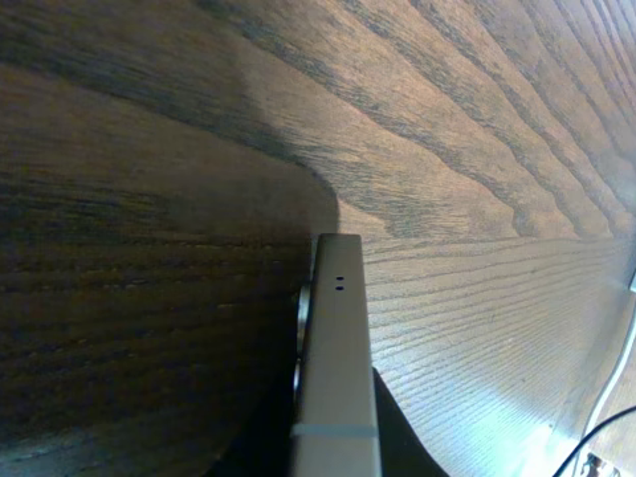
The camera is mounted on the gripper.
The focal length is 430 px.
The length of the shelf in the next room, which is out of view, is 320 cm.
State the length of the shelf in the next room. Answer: 320 cm
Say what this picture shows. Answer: It shows a close view of a dark brown wood-grain surface with a narrow grey piece reaching in from the bottom edge.
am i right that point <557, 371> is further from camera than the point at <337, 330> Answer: yes
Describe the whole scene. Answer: A brown wood-grain surface fills most of the view, with a dark shadow over its left side and brighter light toward the right. A narrow grey piece with small dark marks near its tip extends up from the bottom centre. Thin cable-like lines, one dark and one pale, appear near the lower right edge.
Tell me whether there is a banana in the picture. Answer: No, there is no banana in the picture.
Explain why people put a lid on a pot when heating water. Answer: A lid keeps heat in, so the water boils sooner.
